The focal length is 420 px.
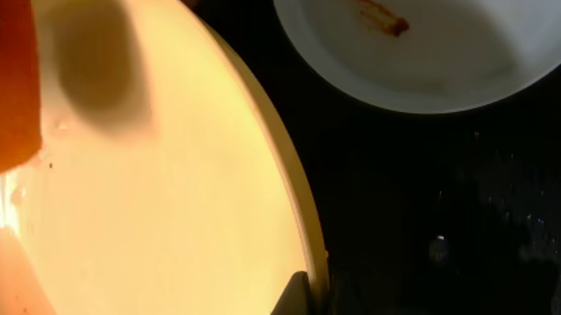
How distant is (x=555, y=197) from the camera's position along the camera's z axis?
205mm

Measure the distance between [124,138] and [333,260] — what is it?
0.142 m

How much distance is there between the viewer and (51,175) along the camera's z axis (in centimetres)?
17.0

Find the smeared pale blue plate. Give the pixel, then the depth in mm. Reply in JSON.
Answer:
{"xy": [449, 11], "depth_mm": 227}

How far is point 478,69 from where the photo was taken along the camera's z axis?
0.218m

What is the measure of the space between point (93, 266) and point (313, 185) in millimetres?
128

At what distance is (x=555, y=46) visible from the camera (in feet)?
0.645

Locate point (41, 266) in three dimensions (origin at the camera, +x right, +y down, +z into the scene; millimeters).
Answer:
(-96, 44, 178)

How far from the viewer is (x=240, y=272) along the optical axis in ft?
0.396

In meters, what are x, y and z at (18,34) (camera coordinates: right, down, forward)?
(-0.065, -0.031, 0.110)

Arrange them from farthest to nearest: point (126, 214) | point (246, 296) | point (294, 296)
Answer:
point (126, 214) > point (246, 296) > point (294, 296)

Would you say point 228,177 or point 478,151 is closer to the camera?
point 228,177

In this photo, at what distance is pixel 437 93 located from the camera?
0.223 m

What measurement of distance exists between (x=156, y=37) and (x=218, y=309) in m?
0.082

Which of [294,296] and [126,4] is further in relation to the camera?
[126,4]

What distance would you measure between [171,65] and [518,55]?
0.585ft

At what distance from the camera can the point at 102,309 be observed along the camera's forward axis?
161 mm

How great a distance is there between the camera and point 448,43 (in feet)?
0.742
